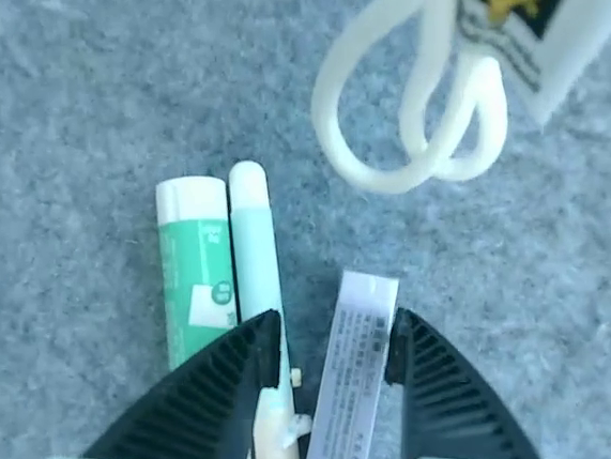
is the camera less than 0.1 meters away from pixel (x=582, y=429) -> No
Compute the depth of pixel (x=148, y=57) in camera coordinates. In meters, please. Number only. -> 0.15
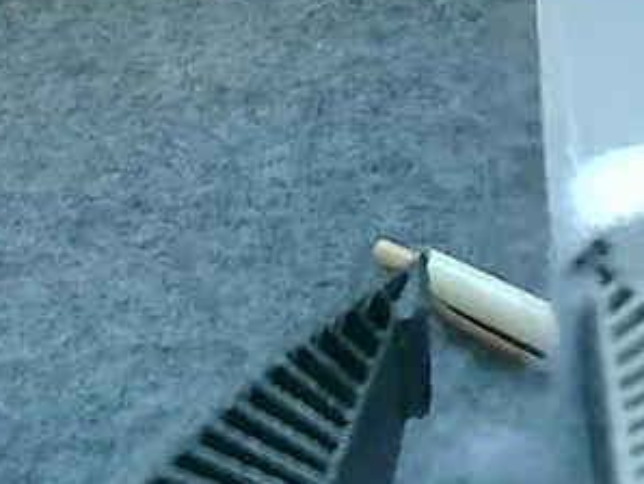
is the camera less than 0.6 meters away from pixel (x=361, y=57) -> Yes
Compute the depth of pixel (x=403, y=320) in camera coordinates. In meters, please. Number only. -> 0.12
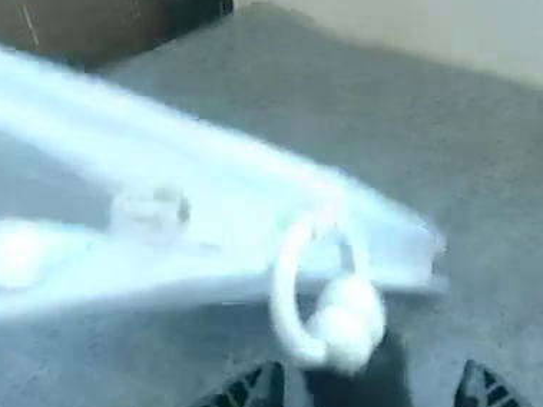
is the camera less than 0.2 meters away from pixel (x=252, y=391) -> Yes
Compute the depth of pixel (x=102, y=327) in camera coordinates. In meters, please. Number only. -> 0.29
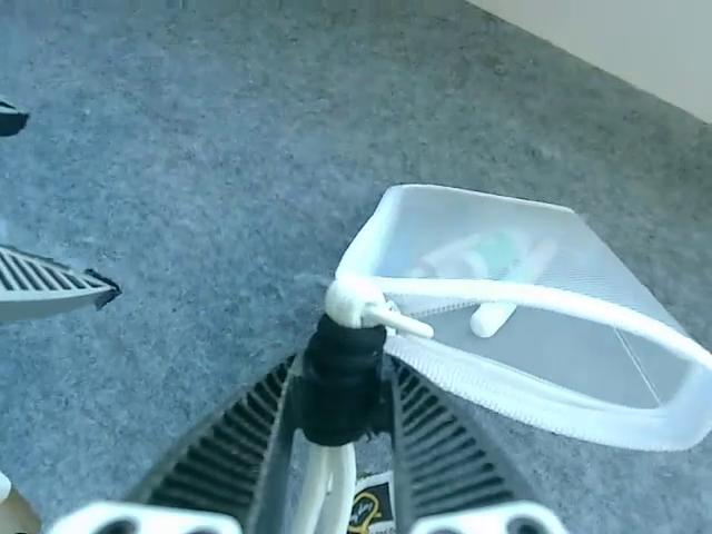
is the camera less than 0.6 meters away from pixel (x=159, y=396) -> Yes
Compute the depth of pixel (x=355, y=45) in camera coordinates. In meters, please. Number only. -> 0.43
